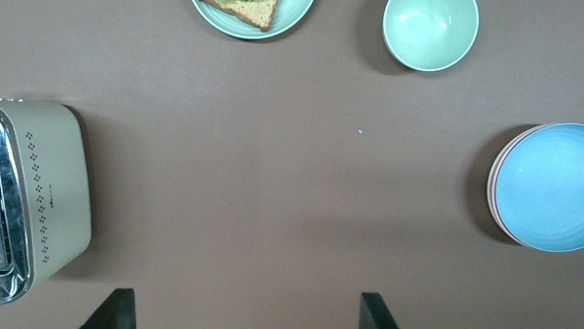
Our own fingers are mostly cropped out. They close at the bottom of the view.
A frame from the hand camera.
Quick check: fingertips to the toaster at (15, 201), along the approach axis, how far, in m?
0.279 m
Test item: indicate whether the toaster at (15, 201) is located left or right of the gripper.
left
